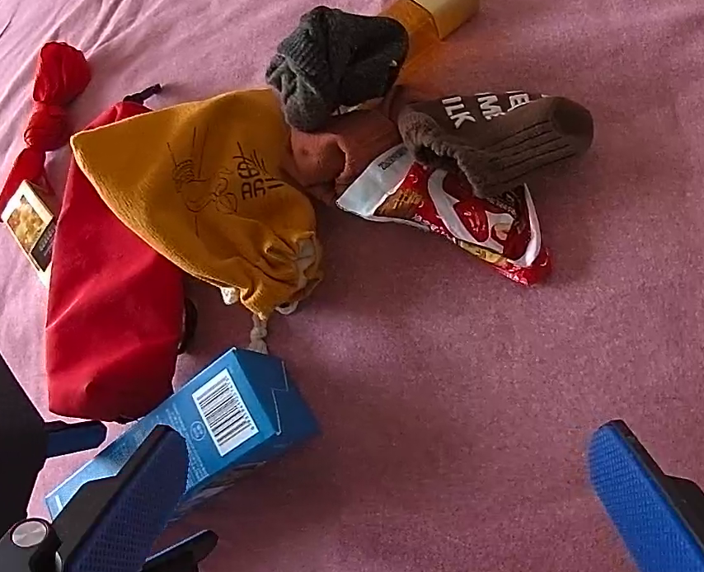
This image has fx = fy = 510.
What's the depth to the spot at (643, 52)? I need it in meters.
about 0.24m
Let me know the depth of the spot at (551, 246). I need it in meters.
about 0.23m
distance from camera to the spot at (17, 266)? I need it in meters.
about 0.36m
